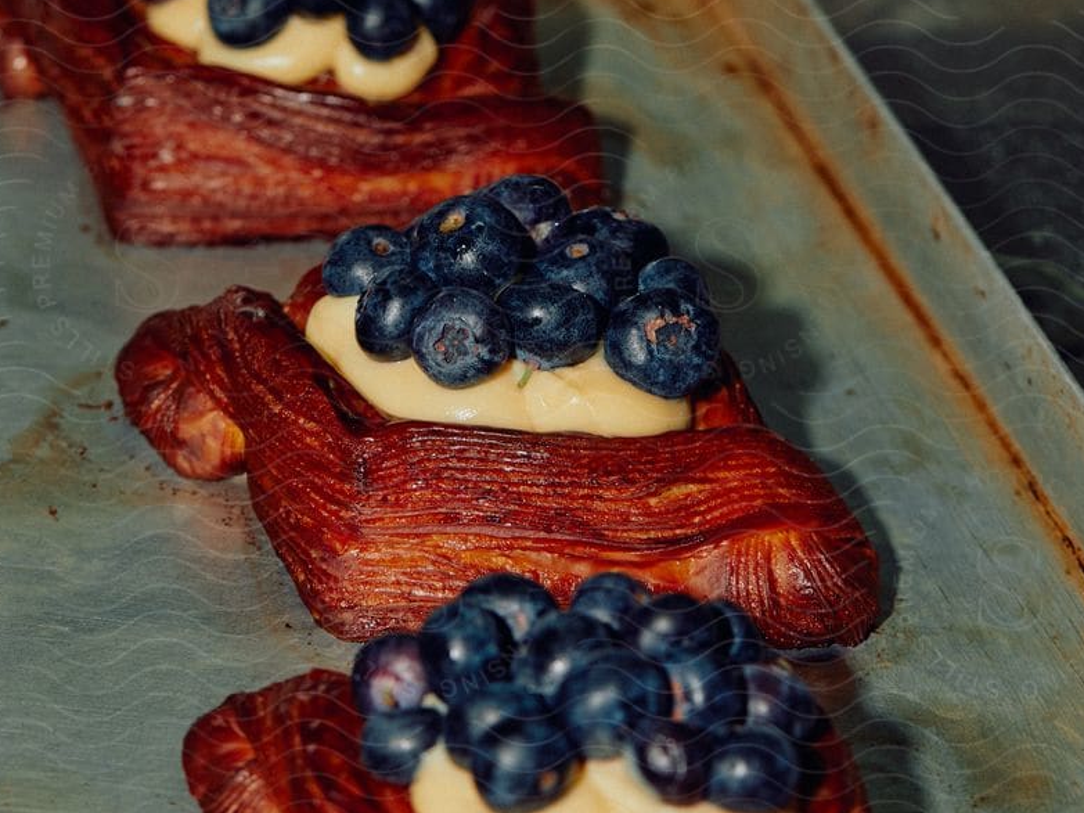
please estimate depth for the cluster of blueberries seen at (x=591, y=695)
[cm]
approximately 55.7 cm
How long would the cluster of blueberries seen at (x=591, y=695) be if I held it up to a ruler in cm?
approximately 6.2 cm
